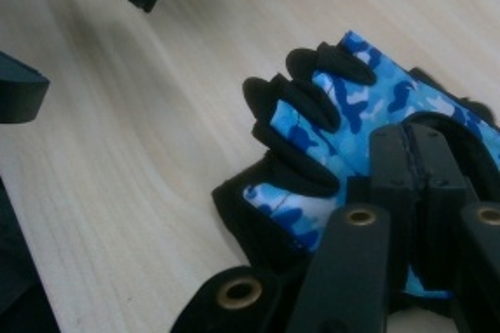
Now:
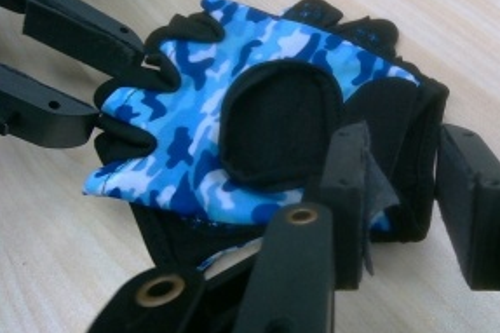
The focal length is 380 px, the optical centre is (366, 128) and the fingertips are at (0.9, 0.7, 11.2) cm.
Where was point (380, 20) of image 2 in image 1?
[479, 103]
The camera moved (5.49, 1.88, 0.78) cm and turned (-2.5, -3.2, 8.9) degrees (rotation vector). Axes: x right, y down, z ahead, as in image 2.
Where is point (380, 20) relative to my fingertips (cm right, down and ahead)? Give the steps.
Match in image 1: (479, 103)
Lens distortion: small
Corrected for the turn = (479, 103) rotated by (2.5, 3.2, -8.9) degrees = (496, 66)
Shift in x = 496 − 380 = 116 px
Pixels from centre = 496 − 366 = 130 px
Depth = (focal length × move right − pixels from centre × move ahead) / shift = (380 × 5.49 − 130 × 0.78) / 116 = (2086.2 − 101.4) / 116 = 1984.8 / 116 = 17.1 cm
Right of the camera = (x − centre x) × depth / focal length = (380 − 366) × 17.1 / 380 = 0.6 cm
Down from the camera = (y − centre y) × depth / focal length = (20 − 128) × 17.1 / 380 = -4.9 cm
From the fingertips = (right, down, depth) − fingertips = (0.6, -4.9, 17.1) − (0.9, 0.7, 11.2) = (-0.3, -5.6, 5.9) cm
If I closed now, would that point be between the fingertips? no
